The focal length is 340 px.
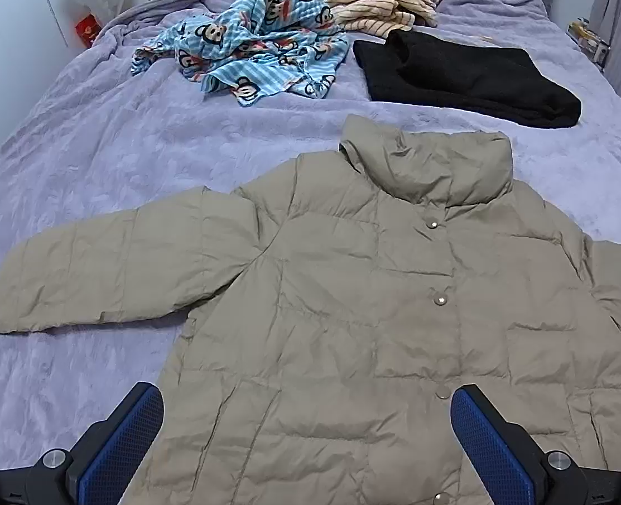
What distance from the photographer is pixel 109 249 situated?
377mm

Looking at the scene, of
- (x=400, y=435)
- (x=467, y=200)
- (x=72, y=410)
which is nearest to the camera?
(x=400, y=435)

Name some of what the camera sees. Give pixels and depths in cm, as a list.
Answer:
- purple bed cover (77, 156): 49.9 cm
- crumpled blue monkey-print garment (257, 44): 61.2 cm
- beige quilted puffer jacket (357, 351): 31.1 cm
- folded black garment (462, 78): 56.1 cm

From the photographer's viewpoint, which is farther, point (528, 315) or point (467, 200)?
point (467, 200)

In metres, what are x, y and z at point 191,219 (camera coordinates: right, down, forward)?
(-0.139, -0.041, 0.386)

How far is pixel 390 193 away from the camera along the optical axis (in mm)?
418

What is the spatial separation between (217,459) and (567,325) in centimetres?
38.9

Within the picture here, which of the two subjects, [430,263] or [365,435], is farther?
[430,263]

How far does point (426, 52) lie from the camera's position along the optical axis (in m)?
0.537

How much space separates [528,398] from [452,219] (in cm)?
23.0

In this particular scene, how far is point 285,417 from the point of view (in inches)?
10.61

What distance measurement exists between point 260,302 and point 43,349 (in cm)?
29.6

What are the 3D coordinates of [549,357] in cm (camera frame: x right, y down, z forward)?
(25.2, 10.3, 28.6)

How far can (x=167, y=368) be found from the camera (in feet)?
1.017

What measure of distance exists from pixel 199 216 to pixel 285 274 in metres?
0.126

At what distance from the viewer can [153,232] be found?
0.383 meters

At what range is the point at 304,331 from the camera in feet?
1.057

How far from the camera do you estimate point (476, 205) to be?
40.5cm
